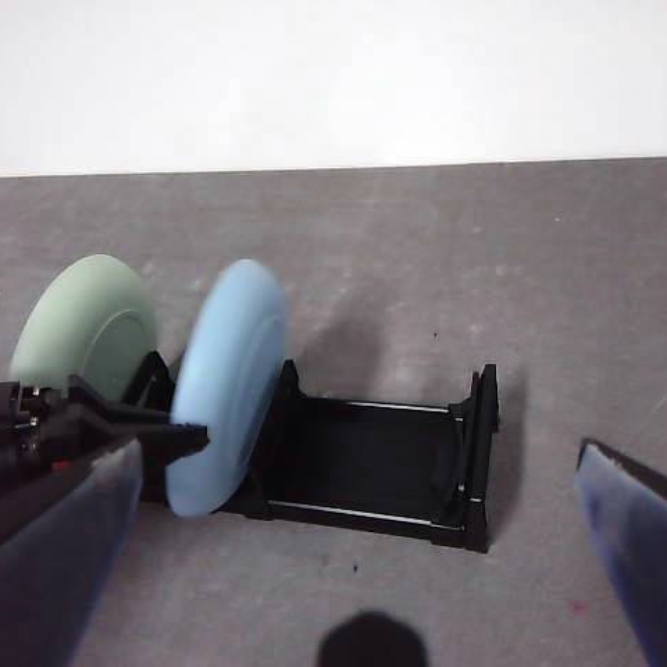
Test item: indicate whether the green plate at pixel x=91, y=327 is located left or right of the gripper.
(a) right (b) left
b

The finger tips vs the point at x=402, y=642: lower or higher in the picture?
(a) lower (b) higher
b

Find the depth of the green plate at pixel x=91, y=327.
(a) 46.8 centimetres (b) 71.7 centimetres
a

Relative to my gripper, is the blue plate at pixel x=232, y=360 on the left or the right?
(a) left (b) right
a

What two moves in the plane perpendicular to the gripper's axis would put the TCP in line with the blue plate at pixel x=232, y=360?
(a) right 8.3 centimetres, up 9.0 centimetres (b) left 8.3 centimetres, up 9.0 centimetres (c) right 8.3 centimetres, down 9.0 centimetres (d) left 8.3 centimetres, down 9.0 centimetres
d

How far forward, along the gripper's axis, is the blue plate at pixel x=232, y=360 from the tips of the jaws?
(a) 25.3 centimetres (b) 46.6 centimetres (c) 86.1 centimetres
a

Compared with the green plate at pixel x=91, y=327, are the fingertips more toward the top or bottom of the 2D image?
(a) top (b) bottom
b

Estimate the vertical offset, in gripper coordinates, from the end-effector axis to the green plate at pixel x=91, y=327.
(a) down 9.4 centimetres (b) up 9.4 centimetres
a

